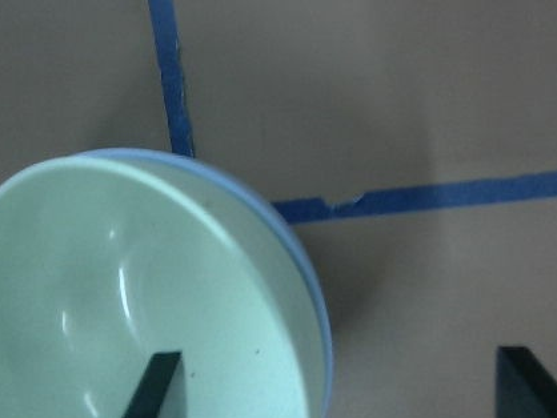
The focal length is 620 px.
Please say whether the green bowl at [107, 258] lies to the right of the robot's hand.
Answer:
no
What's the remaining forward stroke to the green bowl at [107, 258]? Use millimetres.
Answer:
approx. 94 mm
